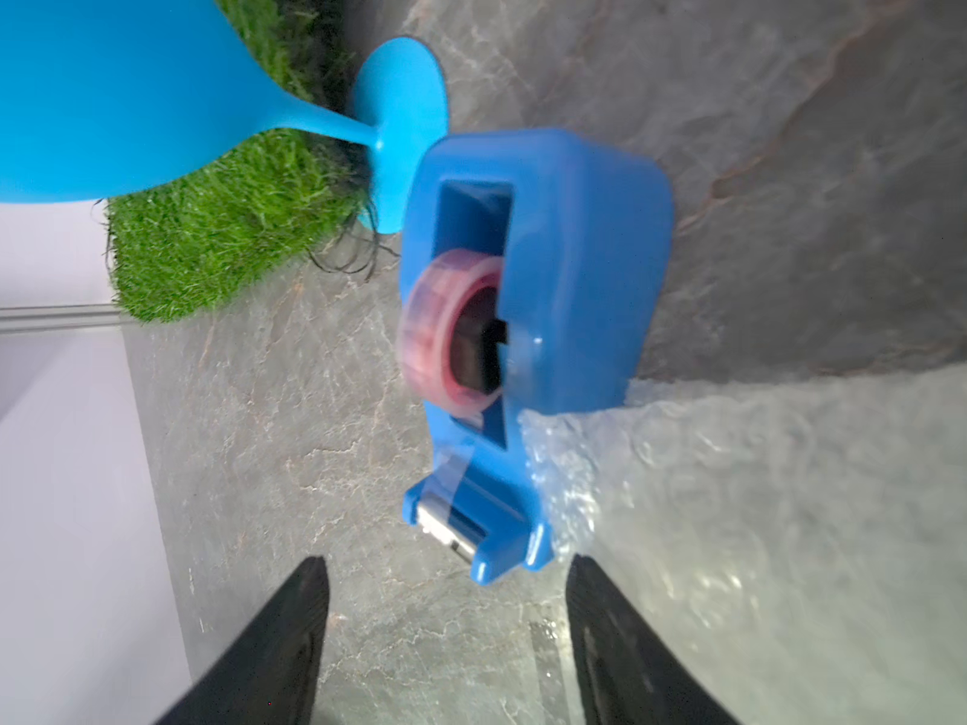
Forward gap along the gripper's pointing direction between gripper tips and the tape roll at <462, 273>? -> 0.031 m
How far off is the bubble wrap at <801, 522> from the fingertips in each gripper direction? -> right: 0.085 m, up: 0.010 m, forward: 0.009 m
The tape roll at <462, 273> sideways from the fingers: how far? -> right: 0.004 m
